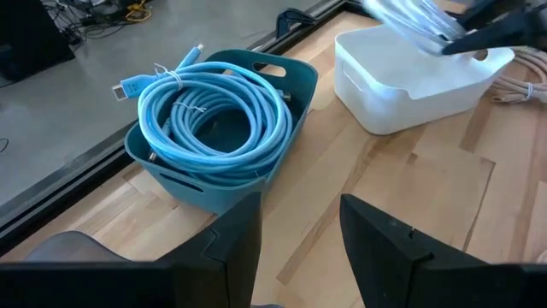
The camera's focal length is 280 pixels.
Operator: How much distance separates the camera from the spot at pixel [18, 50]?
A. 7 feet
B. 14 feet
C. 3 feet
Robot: A. 7 feet
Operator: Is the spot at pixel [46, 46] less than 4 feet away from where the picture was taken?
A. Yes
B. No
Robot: B. No
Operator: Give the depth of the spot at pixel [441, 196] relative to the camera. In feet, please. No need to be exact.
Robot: 1 foot.
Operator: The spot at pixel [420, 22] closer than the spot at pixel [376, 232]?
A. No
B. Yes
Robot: A. No
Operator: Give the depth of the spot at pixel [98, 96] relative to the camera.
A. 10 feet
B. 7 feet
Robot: B. 7 feet
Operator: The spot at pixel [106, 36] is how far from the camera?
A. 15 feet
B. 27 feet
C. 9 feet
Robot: C. 9 feet
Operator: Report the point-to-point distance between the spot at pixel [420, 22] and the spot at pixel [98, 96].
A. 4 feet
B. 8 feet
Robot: B. 8 feet
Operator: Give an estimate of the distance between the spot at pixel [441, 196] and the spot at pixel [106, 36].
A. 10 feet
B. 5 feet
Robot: A. 10 feet
